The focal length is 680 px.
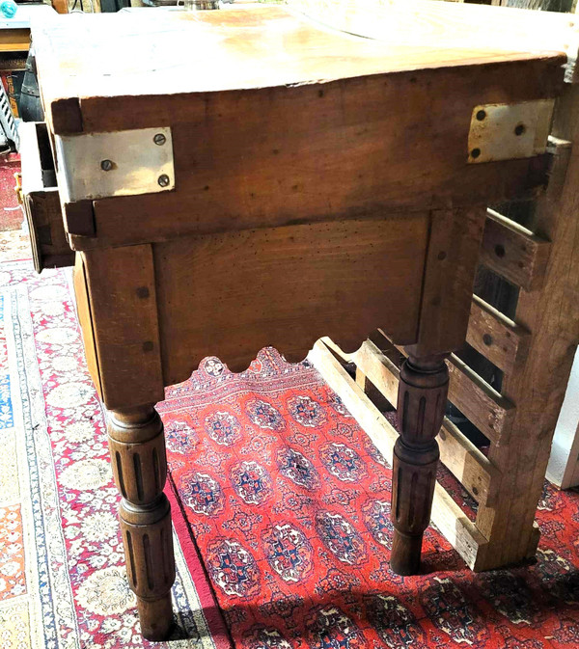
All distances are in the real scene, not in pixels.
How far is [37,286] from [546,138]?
2159 millimetres

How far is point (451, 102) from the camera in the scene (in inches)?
34.8

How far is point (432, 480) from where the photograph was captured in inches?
51.0

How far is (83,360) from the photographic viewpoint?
7.16 feet

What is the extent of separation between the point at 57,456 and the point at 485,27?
1393 millimetres

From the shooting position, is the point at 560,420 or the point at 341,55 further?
the point at 560,420

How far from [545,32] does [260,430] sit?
3.91ft

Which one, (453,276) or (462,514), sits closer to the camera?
(453,276)

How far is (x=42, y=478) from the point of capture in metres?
1.67

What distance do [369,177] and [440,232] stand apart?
164mm

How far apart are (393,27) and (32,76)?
3193mm

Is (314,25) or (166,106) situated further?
(314,25)

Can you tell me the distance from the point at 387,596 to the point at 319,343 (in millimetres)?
876

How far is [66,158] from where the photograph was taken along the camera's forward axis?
768 mm

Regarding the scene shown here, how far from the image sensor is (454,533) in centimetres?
146

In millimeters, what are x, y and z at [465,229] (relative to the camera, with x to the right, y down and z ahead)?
(261, -142, 1007)

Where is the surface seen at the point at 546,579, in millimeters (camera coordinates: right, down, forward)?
(528, 523, 1394)

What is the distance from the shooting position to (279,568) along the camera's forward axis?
4.61 ft

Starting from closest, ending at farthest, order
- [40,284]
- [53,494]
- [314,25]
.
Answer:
[314,25], [53,494], [40,284]

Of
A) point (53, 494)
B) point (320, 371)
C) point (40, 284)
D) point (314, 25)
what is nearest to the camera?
point (314, 25)

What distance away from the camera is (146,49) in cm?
104

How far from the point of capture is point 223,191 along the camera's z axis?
2.77 feet

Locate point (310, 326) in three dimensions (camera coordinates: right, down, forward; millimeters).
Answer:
(31, 3, 1021)
